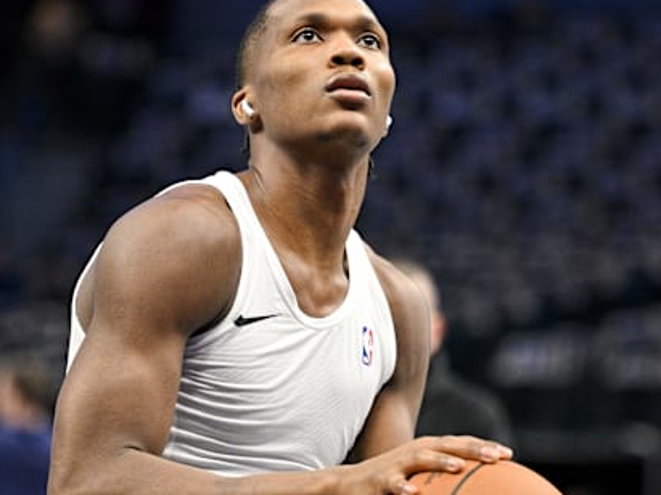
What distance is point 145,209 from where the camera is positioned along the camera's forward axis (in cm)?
631

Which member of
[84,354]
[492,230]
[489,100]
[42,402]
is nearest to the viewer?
[84,354]

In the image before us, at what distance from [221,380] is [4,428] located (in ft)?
29.1

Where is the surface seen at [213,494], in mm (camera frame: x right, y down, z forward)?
(-193, 405, 5782)

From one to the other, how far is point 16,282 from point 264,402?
28487mm

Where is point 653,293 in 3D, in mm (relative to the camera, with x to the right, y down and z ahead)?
(2948, 418, 32143)

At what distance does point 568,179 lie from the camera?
134 feet

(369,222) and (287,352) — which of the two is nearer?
(287,352)

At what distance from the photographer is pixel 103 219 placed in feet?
129

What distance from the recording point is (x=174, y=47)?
52.3 meters

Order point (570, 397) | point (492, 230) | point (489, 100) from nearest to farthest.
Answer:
point (570, 397) → point (492, 230) → point (489, 100)

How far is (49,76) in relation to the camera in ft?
145

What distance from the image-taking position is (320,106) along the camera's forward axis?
21.7ft

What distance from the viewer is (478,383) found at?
943 inches

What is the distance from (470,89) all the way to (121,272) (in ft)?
130

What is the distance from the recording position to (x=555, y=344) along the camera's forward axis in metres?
26.7

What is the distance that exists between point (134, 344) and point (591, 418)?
16856 mm

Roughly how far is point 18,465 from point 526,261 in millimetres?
19724

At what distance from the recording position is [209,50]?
51.1 m

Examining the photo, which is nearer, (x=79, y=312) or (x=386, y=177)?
(x=79, y=312)

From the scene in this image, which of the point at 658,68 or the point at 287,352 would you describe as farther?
the point at 658,68

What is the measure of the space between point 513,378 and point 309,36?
17006mm

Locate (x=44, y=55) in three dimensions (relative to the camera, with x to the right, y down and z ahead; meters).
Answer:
(-3.63, -2.44, 44.73)
